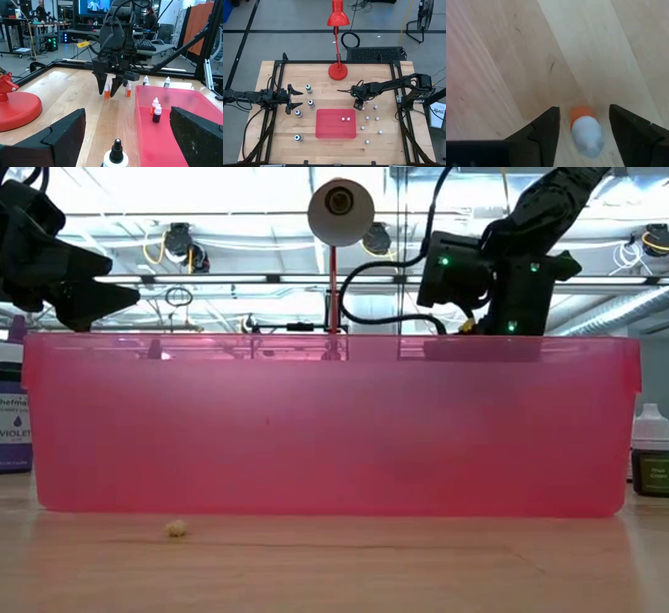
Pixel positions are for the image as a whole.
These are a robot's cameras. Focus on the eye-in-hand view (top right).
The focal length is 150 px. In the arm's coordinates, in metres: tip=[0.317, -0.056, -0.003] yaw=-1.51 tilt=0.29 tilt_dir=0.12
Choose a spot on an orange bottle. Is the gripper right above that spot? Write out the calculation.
Orange bottle: at (585, 129)
Spot straight below the gripper: (584, 109)
Error right in the picture ≈ -0.001 m
Error up in the picture ≈ -0.006 m
Picture right, in the arm's axes = (cos(yaw), sin(yaw)) = (cos(-1.51), sin(-1.51)) = (0.061, -0.998)
Picture up, in the arm's axes = (-sin(yaw), cos(yaw)) = (0.998, 0.061)
Move = error right × picture right + error up × picture up = -0.001 × (0.061, -0.998) + (-0.006) × (0.998, 0.061) = (-0.006, 0.001) m
New position = tip + move = (0.317, -0.056) + (-0.006, 0.001) = (0.311, -0.055) m
Length of the move = √((-0.006)² + 0.001²) = 0.006 m
Lined up (within 0.02 m)? 0.006 < 0.02, so yes
